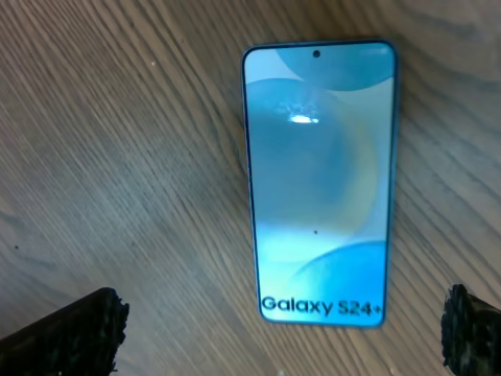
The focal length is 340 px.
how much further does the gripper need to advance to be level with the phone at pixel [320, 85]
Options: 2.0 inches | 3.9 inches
3.9 inches

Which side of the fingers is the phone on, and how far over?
Right by 0.7 inches.

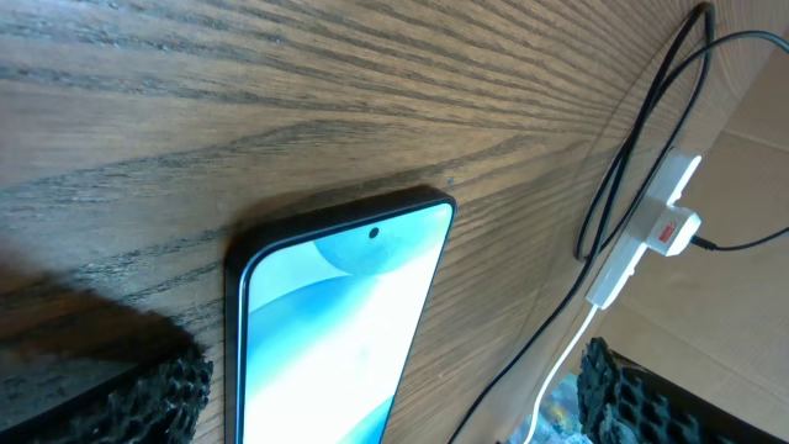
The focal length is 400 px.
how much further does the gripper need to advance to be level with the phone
0.7 inches.

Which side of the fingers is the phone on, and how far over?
Left by 0.6 inches.

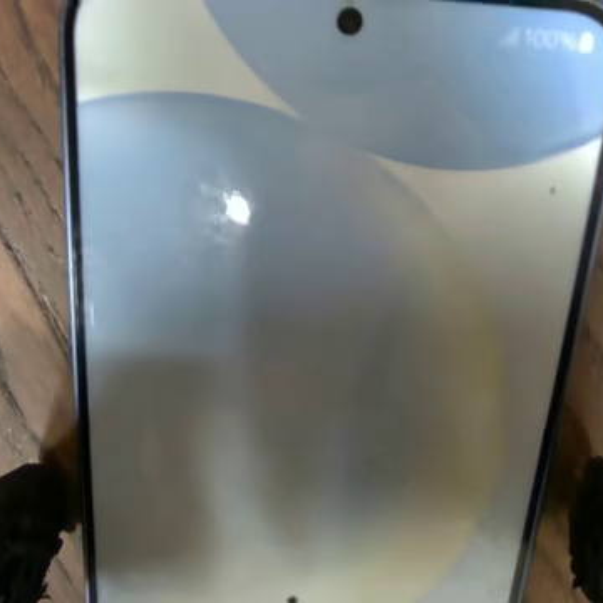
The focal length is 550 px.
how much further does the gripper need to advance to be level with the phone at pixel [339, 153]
0.4 inches.

